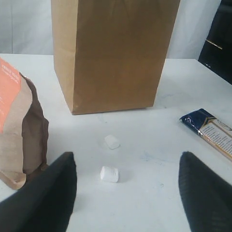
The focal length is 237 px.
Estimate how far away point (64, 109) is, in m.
0.533
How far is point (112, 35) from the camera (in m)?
0.453
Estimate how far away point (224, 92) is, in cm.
81.9
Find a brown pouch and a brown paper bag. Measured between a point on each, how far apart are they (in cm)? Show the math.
Brown pouch: pixel (6, 124), depth ~ 29.8 cm
Brown paper bag: pixel (113, 50), depth ~ 47.2 cm
Gap across the image ~ 18.0 cm
Depth gap = 47.2 - 29.8 = 17.4 cm
Distance = sqrt(gap across the image**2 + depth gap**2) = sqrt(18.0**2 + 17.4**2) = 25.0 cm
